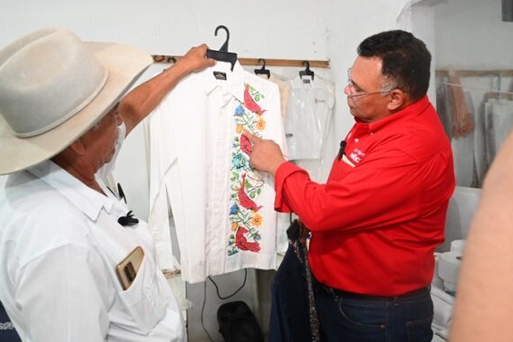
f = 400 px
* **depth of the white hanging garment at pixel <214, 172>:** 49.9in
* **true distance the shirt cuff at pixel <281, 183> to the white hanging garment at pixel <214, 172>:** 11.4in
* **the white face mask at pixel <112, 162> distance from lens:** 35.2in
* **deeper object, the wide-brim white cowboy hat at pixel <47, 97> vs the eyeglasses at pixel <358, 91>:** The eyeglasses
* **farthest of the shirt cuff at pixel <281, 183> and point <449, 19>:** Point <449, 19>
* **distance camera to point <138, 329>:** 30.4in
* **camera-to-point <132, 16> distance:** 64.2in
